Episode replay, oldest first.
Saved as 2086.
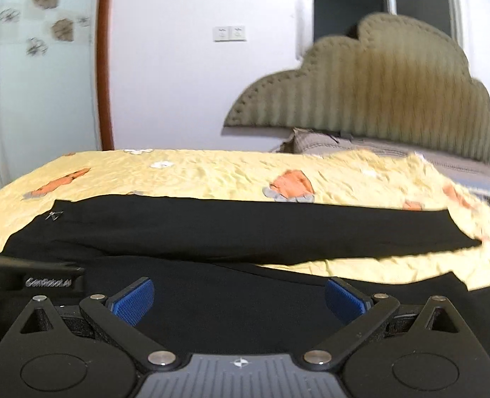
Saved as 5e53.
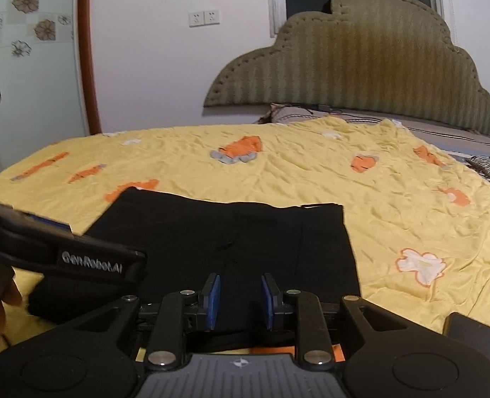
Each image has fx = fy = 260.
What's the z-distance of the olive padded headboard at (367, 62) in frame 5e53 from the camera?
128.1 cm.
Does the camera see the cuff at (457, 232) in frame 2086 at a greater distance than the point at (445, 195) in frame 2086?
No.
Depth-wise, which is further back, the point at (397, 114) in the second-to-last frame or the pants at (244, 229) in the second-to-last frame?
The point at (397, 114) in the second-to-last frame.
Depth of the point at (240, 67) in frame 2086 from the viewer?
137.4 cm.
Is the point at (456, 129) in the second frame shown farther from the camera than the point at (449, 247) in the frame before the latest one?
Yes.
